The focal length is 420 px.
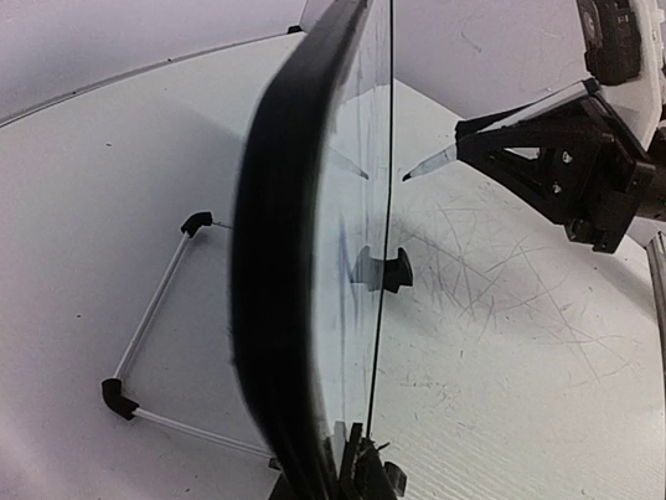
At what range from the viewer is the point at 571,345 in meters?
0.353

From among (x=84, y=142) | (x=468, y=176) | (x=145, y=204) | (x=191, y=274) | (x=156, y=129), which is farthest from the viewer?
(x=468, y=176)

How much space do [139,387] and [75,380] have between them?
0.039 m

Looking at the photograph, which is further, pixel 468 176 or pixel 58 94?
pixel 468 176

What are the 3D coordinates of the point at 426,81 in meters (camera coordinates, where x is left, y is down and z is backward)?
(-0.159, -0.287, -0.669)

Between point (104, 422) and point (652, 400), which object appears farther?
point (652, 400)

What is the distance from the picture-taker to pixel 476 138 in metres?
0.229

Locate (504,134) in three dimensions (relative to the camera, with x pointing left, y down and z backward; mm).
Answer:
(-97, -65, -221)

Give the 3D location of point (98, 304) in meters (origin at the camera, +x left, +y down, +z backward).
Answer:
(0.149, 0.035, -0.240)

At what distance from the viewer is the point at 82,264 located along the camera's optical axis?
25.3 centimetres

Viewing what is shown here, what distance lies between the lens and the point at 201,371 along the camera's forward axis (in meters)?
0.236

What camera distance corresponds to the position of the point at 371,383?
267 mm

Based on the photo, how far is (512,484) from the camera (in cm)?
24.1

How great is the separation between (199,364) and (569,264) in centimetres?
41.9

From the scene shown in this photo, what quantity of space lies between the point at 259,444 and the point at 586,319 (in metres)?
0.352

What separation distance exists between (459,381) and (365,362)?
75 mm

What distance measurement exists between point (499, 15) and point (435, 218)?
1.284 feet

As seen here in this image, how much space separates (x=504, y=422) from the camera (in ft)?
0.898

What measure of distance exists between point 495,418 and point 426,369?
65mm

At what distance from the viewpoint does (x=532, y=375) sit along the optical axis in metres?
0.313

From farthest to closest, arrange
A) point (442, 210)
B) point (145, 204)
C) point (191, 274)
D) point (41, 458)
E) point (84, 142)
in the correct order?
point (442, 210), point (84, 142), point (145, 204), point (191, 274), point (41, 458)

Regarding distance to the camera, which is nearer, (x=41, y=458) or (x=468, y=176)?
(x=41, y=458)

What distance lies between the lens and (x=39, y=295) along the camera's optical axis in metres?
0.226
